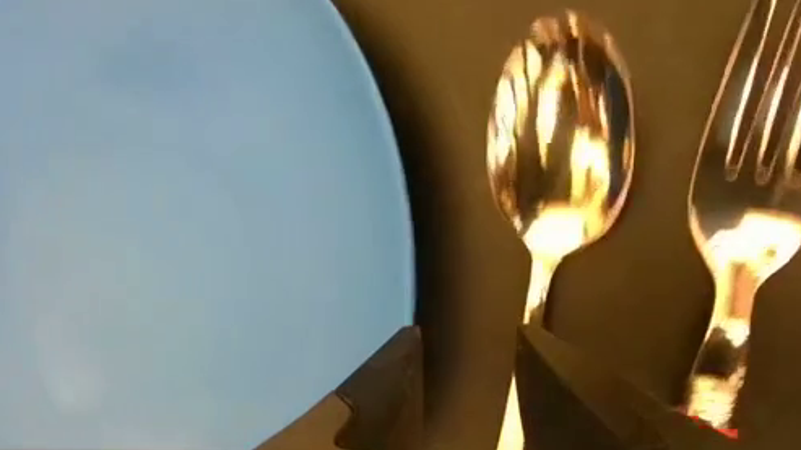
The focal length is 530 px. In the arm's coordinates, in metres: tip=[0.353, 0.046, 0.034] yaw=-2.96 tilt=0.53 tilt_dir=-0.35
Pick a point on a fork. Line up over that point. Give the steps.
Fork: pixel (772, 140)
Where the gripper would land: (519, 310)
Error right in the picture ≈ 0.057 m
Error up in the picture ≈ 0.043 m
Picture right, in the arm's axes = (cos(yaw), sin(yaw)) = (cos(-2.96), sin(-2.96)) = (-0.984, -0.181)
Picture up, in the arm's axes = (-sin(yaw), cos(yaw)) = (0.181, -0.984)
Move = error right · picture right + error up · picture up = 0.057 · (-0.984, -0.181) + 0.043 · (0.181, -0.984) = (-0.048, -0.053) m
Goal = tip + move = (0.353, 0.046) + (-0.048, -0.053) = (0.305, -0.007) m
Length of the move = √((-0.048)² + (-0.053)²) = 0.072 m
Lined up before moving (within 0.02 m)? 0.072 ≥ 0.02, so no
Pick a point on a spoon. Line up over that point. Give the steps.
Spoon: pixel (559, 140)
Where the gripper would land: (519, 310)
Error right in the picture ≈ 0.009 m
Error up in the picture ≈ 0.046 m
Picture right, in the arm's axes = (cos(yaw), sin(yaw)) = (cos(-2.96), sin(-2.96)) = (-0.984, -0.181)
Picture up, in the arm's axes = (-sin(yaw), cos(yaw)) = (0.181, -0.984)
Move = error right · picture right + error up · picture up = 0.009 · (-0.984, -0.181) + 0.046 · (0.181, -0.984) = (-0.001, -0.047) m
Goal = tip + move = (0.353, 0.046) + (-0.001, -0.047) = (0.352, -0.001) m
Length of the move = √((-0.001)² + (-0.047)²) = 0.047 m
Lined up before moving (within 0.02 m)? 0.047 ≥ 0.02, so no
